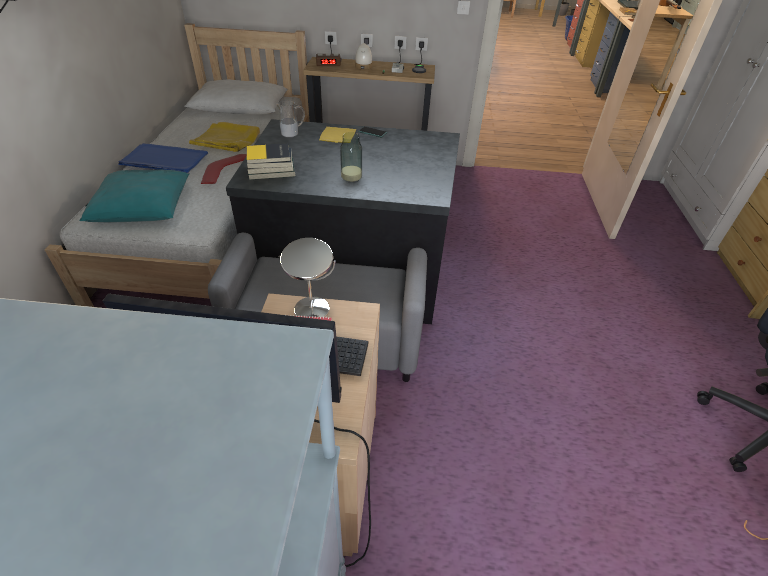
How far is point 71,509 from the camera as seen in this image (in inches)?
21.26

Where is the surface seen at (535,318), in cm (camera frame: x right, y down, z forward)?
(84.9, 17.1, 265.4)

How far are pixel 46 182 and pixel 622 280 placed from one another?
10.459 feet

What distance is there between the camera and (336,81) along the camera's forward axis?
3.580 metres

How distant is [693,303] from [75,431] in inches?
122.57

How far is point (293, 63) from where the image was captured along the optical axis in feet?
11.558

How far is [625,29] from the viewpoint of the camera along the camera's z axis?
4869mm

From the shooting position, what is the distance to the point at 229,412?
25.18 inches

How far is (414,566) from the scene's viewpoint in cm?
170.7

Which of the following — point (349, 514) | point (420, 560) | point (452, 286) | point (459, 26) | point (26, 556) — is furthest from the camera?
point (459, 26)

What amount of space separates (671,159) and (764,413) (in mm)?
2272

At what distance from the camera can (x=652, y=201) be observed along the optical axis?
3624mm

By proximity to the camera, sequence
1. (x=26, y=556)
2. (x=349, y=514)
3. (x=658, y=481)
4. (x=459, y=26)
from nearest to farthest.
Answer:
(x=26, y=556) → (x=349, y=514) → (x=658, y=481) → (x=459, y=26)

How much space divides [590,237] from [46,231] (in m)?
3.196

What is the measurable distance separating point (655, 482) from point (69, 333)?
2.167 m

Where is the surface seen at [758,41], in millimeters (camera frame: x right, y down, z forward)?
(2229, -1467, 2818)

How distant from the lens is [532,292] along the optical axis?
2.813m

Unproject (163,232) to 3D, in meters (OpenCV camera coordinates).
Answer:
(-1.061, -0.267, 2.278)

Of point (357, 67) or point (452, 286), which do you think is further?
point (357, 67)

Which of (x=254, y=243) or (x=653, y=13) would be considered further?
(x=653, y=13)

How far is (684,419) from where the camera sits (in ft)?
7.220

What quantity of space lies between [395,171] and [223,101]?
1.624 metres

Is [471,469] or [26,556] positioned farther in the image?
[471,469]
